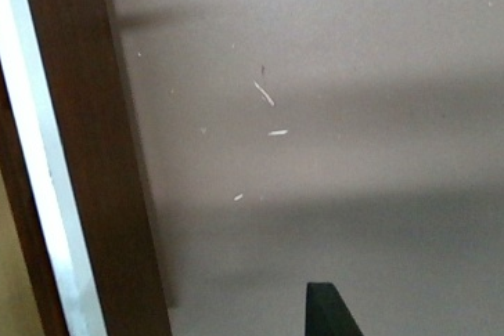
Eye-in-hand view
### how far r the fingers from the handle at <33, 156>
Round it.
6 centimetres.

